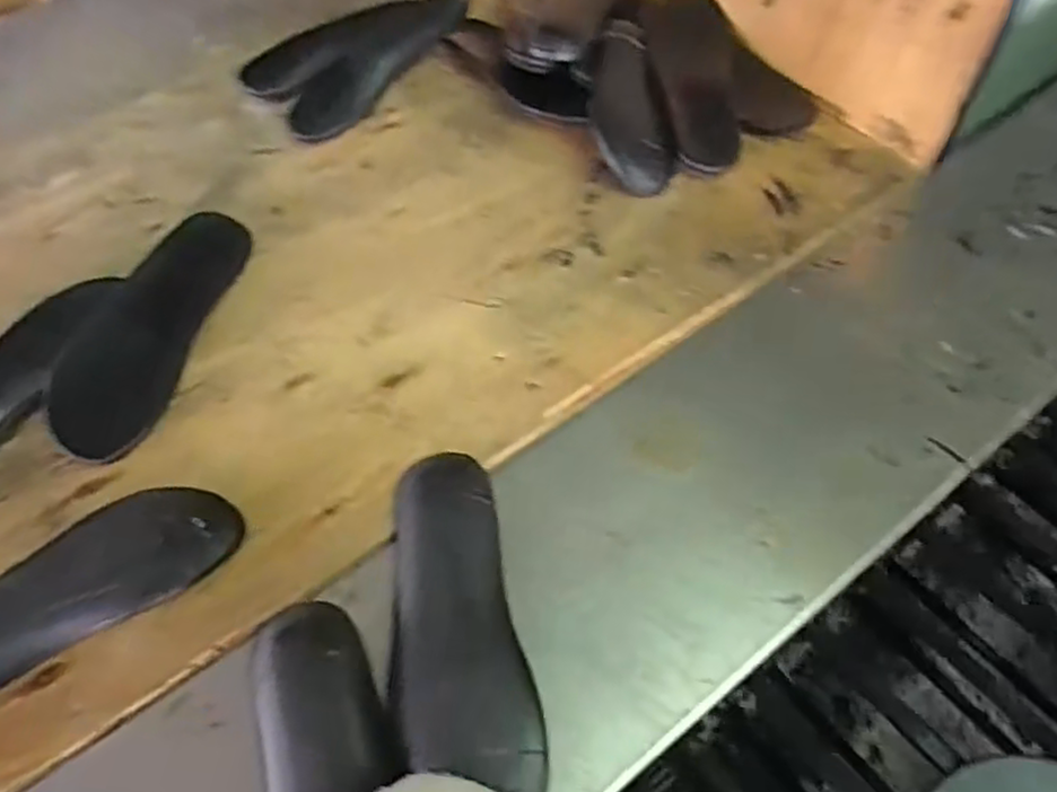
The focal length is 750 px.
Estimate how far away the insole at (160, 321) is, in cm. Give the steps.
Edges: (215, 211), (78, 458)
Real size ~ 25.3 cm
Apparent size = sqrt((215 - 78)**2 + (458 - 211)**2) = 282 px
Depth = focal length * real size / apparent size = 750 * 25.3 / 282 = 67.3 cm
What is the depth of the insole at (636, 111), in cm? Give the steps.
Edges: (605, 32), (650, 197)
Real size ~ 18.7 cm
Apparent size = sqrt((650 - 605)**2 + (197 - 32)**2) = 171 px
Depth = focal length * real size / apparent size = 750 * 18.7 / 171 = 82.0 cm
